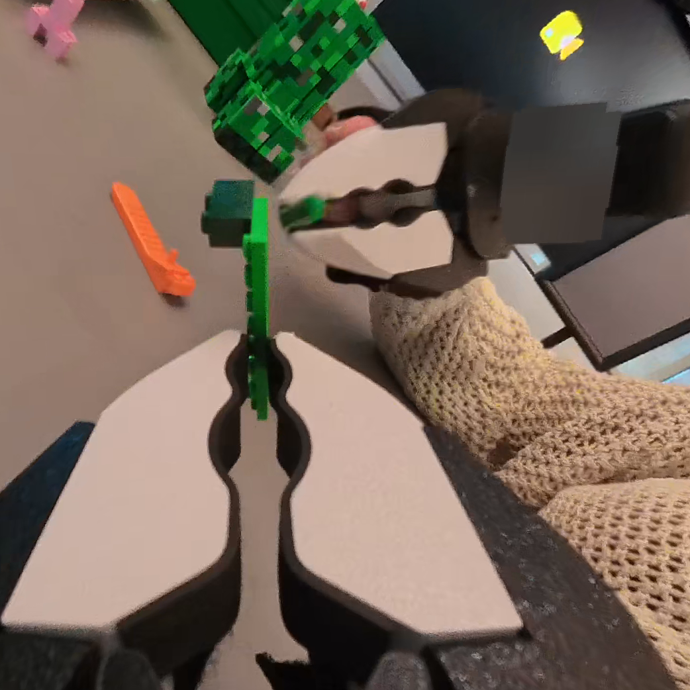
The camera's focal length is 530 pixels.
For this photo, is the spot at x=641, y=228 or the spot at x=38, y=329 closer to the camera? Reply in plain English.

The spot at x=38, y=329, it seems.

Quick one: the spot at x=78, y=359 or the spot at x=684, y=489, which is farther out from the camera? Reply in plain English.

It's the spot at x=684, y=489.

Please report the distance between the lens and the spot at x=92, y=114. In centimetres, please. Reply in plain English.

Roughly 29.7 cm.

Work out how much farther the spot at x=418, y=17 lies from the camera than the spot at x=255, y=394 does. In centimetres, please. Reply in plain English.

About 246.4 cm.

